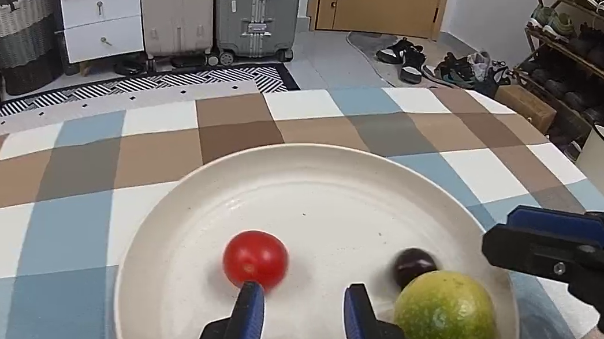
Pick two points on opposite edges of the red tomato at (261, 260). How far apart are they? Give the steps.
True span ≈ 3.0 cm
Edge pixels: (222, 254), (288, 265)
Span in the image = √((288 - 222)² + (265 - 254)²) = 67 px
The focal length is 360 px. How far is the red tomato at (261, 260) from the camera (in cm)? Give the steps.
Distance from the camera = focal length · true span / span in the image = 360 · 3.0 / 67 = 16.1 cm
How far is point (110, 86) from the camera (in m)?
1.284
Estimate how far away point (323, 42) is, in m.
1.862
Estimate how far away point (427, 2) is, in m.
2.089
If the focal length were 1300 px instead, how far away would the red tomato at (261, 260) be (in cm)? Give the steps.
Distance from the camera = focal length · true span / span in the image = 1300 · 3.0 / 67 = 58.2 cm
